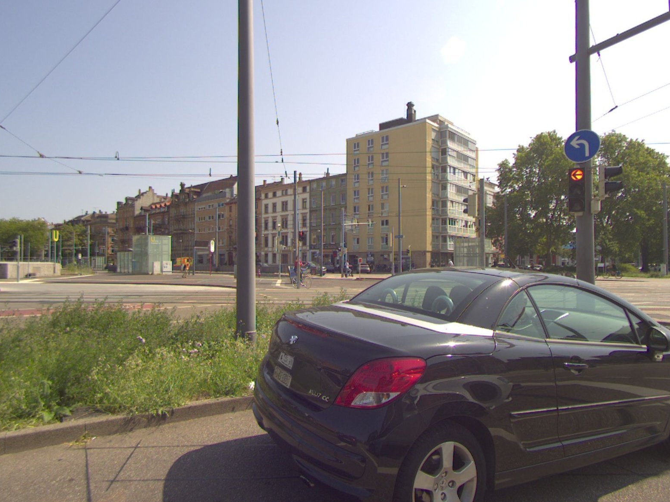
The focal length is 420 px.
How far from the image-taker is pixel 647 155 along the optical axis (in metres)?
70.9

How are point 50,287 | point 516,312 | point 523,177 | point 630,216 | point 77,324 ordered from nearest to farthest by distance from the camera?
point 516,312, point 77,324, point 50,287, point 630,216, point 523,177

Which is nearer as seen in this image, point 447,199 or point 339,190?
point 447,199

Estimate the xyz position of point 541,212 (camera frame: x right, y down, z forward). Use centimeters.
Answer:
(3111, -565, 6579)

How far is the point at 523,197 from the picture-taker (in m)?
62.3

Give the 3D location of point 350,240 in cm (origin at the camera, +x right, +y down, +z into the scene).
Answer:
(275, -176, 7506)

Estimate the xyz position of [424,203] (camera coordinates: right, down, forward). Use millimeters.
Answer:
(13777, -7020, 66285)

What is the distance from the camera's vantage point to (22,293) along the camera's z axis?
1691 cm

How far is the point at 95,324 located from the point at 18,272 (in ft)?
127

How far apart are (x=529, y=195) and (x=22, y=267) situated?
208ft

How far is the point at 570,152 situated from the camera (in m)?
8.42

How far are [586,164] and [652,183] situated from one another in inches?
436

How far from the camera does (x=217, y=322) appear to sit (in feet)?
24.8

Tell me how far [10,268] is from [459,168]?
63.9m

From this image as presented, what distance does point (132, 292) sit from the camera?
1785 centimetres

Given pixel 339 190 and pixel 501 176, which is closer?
pixel 501 176

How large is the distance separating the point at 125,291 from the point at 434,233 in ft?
188

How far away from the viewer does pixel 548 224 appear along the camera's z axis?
6144cm

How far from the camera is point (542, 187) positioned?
198 ft

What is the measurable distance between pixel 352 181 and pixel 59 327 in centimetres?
7080

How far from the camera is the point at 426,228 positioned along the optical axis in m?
66.7

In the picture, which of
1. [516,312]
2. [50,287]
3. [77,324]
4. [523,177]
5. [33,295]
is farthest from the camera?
[523,177]

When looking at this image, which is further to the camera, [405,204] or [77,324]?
[405,204]
